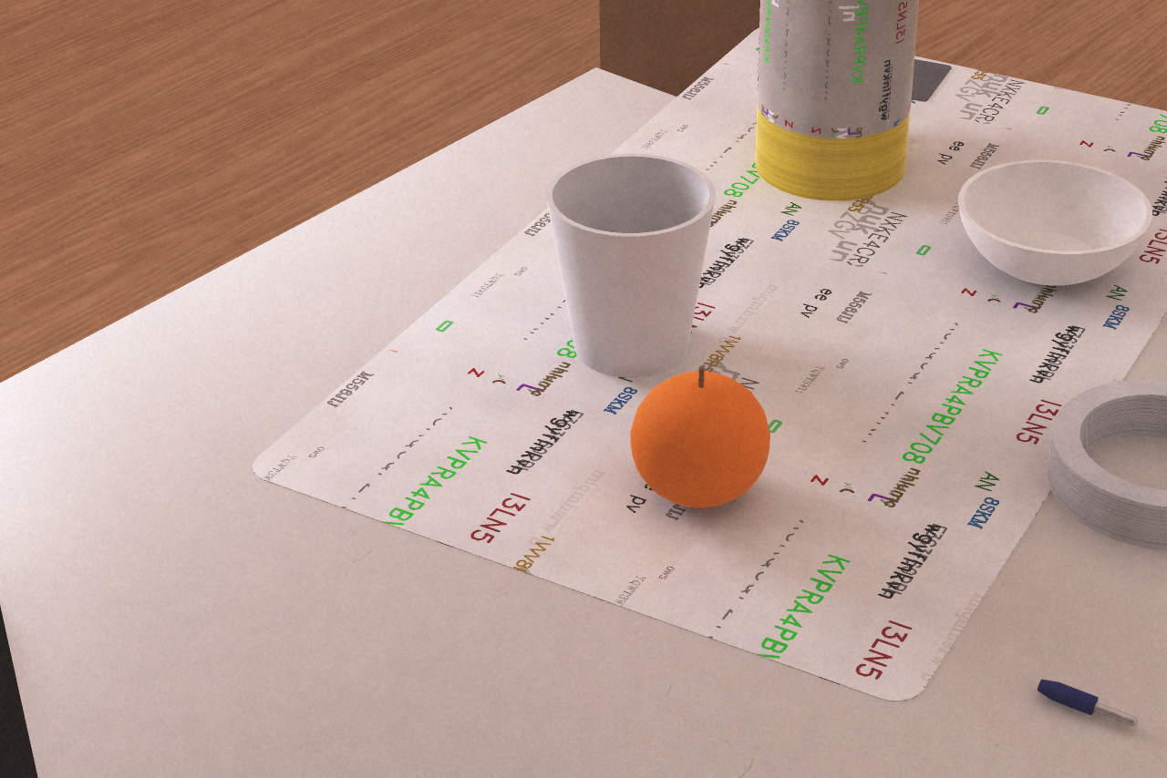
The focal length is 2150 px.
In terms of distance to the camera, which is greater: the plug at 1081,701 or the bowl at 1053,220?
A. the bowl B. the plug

A. the bowl

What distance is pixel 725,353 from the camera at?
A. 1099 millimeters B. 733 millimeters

A. 1099 millimeters

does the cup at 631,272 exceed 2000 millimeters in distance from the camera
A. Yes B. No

B. No

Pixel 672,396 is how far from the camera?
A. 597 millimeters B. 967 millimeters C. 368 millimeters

B. 967 millimeters

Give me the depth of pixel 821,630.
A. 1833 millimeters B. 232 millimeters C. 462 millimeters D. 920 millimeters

D. 920 millimeters

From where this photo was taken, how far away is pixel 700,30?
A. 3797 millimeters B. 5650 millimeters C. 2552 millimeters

C. 2552 millimeters

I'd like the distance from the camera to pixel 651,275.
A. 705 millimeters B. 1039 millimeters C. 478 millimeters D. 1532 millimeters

B. 1039 millimeters

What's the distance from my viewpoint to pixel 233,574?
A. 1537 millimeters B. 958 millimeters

B. 958 millimeters

